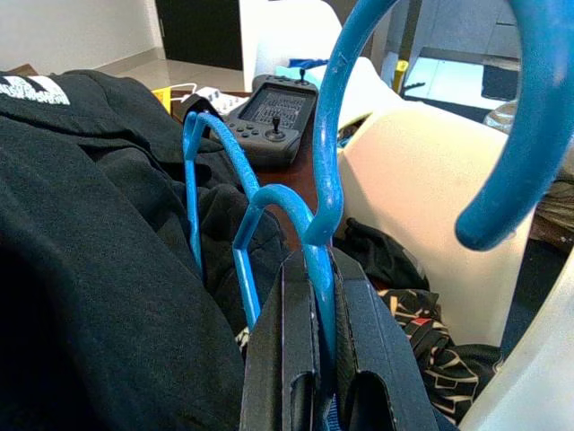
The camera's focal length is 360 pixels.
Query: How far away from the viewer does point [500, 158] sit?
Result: 67 millimeters
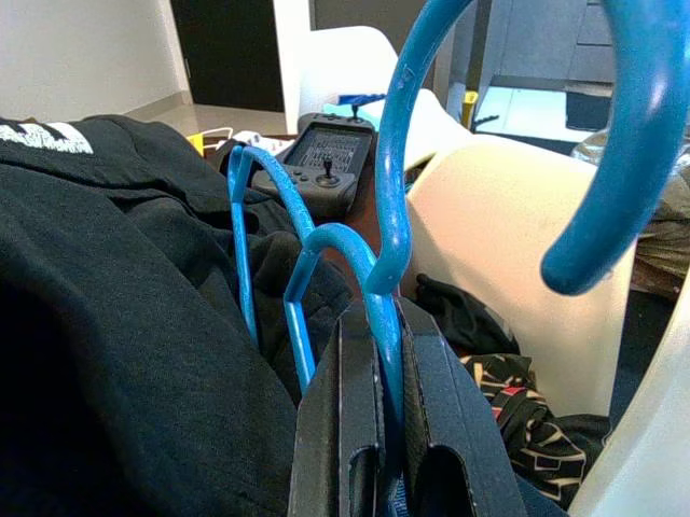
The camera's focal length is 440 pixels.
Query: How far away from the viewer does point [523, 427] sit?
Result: 506 millimeters
